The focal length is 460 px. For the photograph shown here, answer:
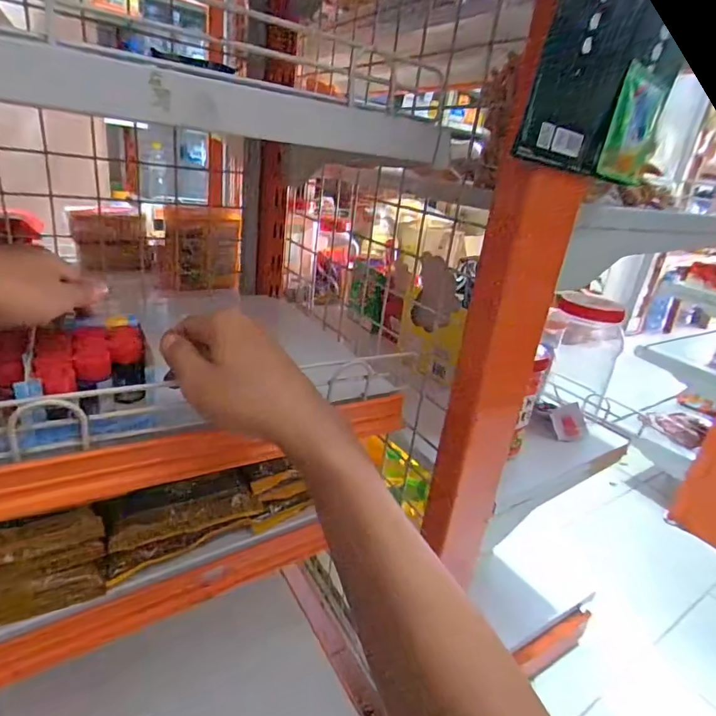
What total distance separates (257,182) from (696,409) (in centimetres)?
146.2

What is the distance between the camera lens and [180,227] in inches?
30.87

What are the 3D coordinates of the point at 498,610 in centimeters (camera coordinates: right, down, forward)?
(28.9, 52.0, 94.8)

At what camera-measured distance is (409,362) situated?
55.7 cm

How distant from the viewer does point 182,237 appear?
791mm

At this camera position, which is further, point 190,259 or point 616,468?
point 616,468

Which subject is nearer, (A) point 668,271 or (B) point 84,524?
(B) point 84,524

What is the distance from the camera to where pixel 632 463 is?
4.599 ft

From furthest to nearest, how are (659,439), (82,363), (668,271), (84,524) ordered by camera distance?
(668,271) > (659,439) > (84,524) > (82,363)

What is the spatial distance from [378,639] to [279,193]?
1.958 feet

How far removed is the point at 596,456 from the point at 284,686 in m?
0.59

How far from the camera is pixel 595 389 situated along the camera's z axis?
741 mm

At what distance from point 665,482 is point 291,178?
4.376 ft

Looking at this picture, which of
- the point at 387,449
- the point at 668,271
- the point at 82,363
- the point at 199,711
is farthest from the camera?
the point at 668,271

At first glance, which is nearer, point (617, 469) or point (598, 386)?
point (598, 386)

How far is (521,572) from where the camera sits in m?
1.84

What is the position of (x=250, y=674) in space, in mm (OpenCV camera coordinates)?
(-169, 499, 724)

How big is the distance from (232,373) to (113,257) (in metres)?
0.77

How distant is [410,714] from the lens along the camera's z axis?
0.26 meters

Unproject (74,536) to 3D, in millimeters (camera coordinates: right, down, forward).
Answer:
(-242, 152, 393)

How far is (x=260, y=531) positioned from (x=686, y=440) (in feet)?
4.38

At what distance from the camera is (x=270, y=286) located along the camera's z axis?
0.75 metres

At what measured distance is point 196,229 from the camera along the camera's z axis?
784 mm
